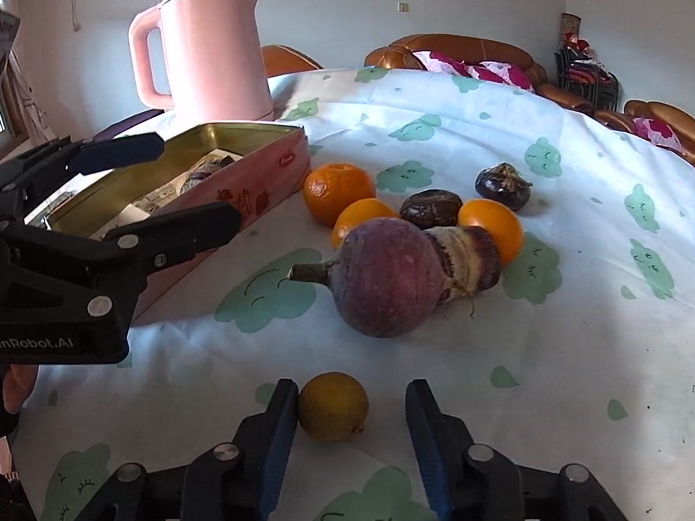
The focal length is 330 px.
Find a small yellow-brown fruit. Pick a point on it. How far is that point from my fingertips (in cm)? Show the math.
Where the fingertips would meet: at (352, 394), depth ≈ 12.9 cm
Small yellow-brown fruit: at (332, 402), depth ≈ 10.3 cm
Forward = object depth − fingertip depth = 10.3 − 12.9 = -2.6 cm
Right of the fingertips ≈ -0.7 cm
Down from the fingertips ≈ -0.5 cm
Total distance = √(forward² + right² + down²) = √((-2.6)² + (-0.7)² + (-0.5)²) = 2.7 cm
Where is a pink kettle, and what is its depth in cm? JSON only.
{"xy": [214, 63], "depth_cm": 30.9}
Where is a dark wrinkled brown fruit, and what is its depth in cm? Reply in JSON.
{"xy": [498, 184], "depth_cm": 21.5}
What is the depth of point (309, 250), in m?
0.199
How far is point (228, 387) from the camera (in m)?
0.138
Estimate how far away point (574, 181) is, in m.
0.267
